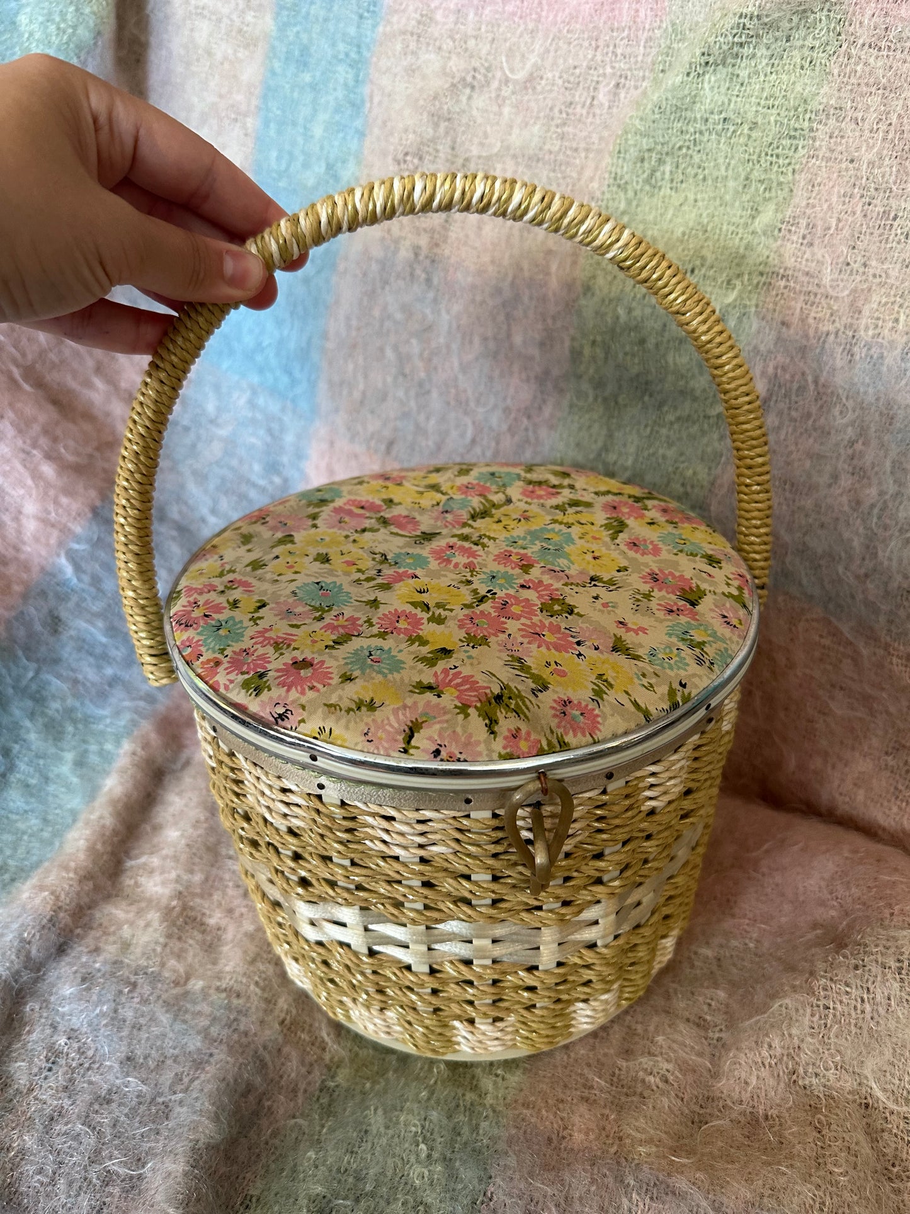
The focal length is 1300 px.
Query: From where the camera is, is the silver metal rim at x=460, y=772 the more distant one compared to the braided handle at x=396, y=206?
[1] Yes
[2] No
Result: [2]
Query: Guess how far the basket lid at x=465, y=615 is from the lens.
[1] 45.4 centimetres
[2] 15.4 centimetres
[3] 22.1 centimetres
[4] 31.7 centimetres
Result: [1]
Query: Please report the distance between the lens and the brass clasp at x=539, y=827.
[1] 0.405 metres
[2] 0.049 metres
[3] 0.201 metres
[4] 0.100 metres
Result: [1]
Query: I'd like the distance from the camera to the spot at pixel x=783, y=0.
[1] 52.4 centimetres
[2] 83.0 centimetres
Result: [1]
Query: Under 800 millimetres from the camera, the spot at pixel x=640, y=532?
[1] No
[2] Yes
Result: [2]
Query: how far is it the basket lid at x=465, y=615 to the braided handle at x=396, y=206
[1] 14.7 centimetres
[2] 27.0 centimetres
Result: [1]
